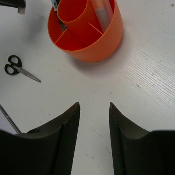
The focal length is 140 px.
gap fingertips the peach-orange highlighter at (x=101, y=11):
187 millimeters
